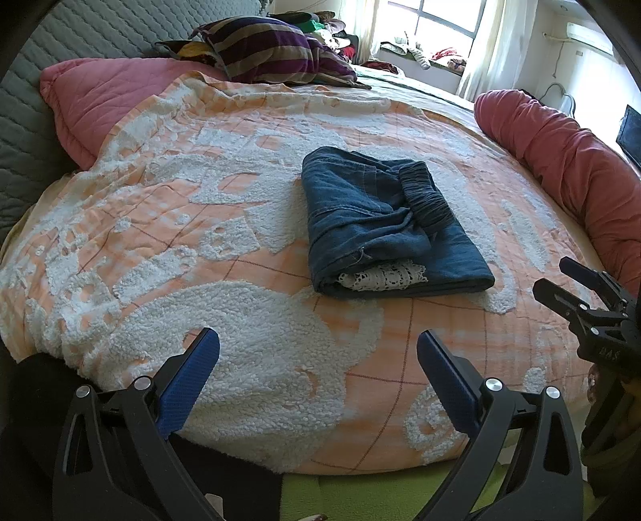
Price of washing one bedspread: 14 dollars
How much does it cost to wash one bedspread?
14 dollars
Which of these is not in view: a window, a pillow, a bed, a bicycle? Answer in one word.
Bicycle
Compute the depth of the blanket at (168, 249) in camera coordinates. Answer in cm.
Estimated at 20.7 centimeters.
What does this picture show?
A folded denim garment lies on a bed with a patterned cover, with black gripper jaws in the foreground and a bright window behind.
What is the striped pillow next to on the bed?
The striped pillow is next to a pink pillow.
